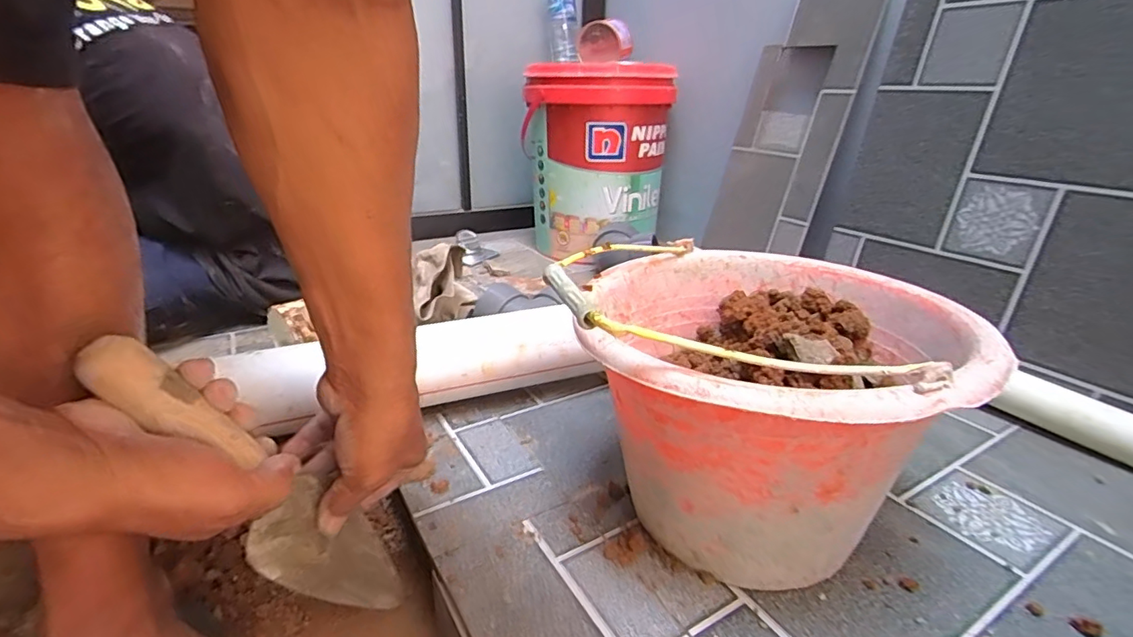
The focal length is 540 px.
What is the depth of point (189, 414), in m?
0.344
